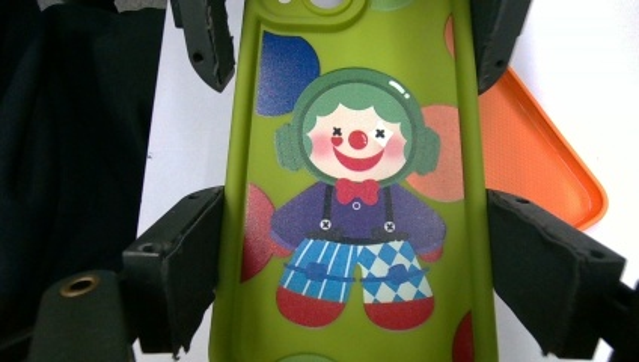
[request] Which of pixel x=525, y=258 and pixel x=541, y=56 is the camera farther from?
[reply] Pixel x=541, y=56 lies farther out.
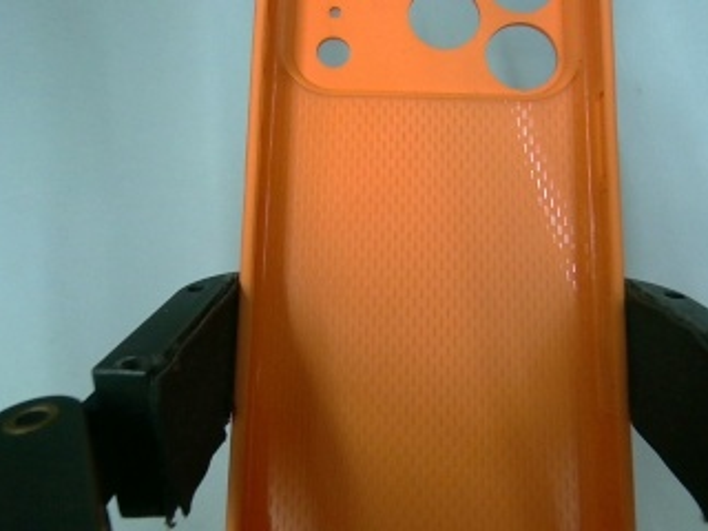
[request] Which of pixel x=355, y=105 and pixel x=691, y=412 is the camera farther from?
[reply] Pixel x=355, y=105 lies farther out.
